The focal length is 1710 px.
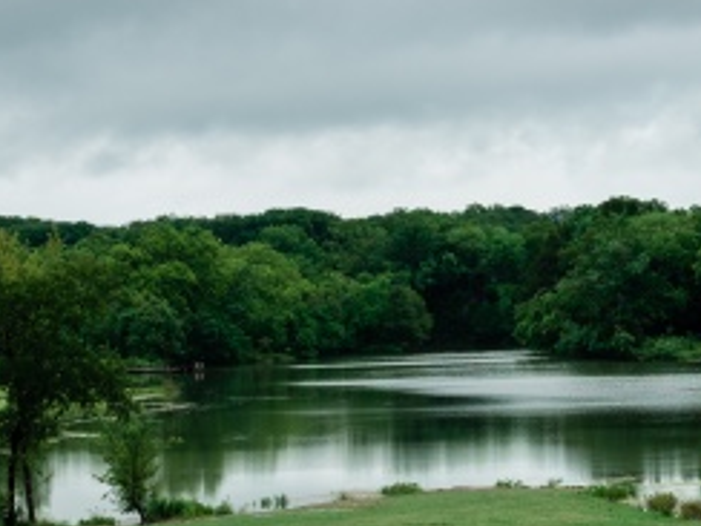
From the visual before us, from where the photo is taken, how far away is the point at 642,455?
56.9 metres

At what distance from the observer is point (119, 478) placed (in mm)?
43824

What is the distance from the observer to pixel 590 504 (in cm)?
4094

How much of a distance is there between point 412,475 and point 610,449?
336 inches

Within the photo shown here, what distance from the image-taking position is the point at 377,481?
53579 mm

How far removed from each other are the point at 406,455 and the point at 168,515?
19.1 meters

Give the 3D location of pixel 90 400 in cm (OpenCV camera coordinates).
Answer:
(-693, 367, 4709)

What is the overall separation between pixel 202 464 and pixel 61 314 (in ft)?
52.2

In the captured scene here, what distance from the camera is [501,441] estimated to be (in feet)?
216

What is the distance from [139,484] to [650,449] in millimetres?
21573

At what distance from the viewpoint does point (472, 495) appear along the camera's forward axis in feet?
145

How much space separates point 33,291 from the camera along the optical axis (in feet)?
153

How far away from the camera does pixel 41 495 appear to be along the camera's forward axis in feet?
179

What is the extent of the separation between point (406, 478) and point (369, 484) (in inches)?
79.3

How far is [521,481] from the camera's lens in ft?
167

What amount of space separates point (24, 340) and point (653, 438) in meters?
26.2

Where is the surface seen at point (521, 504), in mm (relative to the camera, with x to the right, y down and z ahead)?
(4069, 5722, 40868)

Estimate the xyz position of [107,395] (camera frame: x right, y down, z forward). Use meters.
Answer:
(-6.49, 3.53, 47.23)
